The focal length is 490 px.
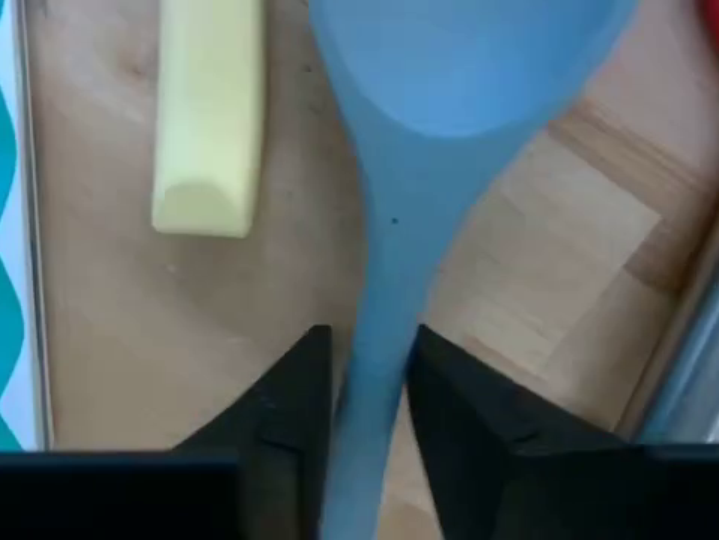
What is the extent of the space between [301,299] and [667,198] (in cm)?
7.1

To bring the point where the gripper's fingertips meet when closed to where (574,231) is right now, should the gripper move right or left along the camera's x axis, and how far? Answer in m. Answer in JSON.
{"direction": "right", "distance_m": 0.036}

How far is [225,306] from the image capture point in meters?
0.096

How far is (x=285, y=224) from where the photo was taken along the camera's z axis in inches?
3.65

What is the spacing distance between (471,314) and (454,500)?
3.3 centimetres

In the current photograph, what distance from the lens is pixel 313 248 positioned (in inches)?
3.71

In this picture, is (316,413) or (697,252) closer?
(316,413)

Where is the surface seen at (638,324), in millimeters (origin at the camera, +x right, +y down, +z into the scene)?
(54, 11, 98)

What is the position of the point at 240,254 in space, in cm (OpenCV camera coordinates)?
(-2.3, -0.3, 9.3)

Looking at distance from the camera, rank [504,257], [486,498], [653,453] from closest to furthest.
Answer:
[653,453] < [486,498] < [504,257]

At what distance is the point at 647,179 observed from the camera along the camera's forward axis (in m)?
0.091

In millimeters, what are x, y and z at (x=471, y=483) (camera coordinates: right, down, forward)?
(16, 32, 73)

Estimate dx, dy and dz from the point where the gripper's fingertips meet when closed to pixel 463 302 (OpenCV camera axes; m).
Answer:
(0.016, -0.012, -0.014)

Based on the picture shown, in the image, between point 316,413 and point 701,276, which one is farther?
point 701,276

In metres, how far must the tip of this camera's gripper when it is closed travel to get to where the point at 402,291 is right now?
0.031

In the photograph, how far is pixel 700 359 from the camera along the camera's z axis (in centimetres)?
9.4

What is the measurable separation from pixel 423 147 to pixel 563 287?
42 mm

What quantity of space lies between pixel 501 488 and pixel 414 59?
0.195 ft

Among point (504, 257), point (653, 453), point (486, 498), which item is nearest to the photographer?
point (653, 453)

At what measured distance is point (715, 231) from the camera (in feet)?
0.305

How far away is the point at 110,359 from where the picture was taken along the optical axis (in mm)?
96

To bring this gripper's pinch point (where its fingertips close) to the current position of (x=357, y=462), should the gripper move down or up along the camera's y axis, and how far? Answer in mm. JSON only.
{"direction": "down", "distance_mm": 18}

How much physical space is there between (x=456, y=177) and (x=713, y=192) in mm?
54

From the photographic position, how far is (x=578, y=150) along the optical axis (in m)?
0.090

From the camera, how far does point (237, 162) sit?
0.076m

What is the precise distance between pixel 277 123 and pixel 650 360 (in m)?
0.085
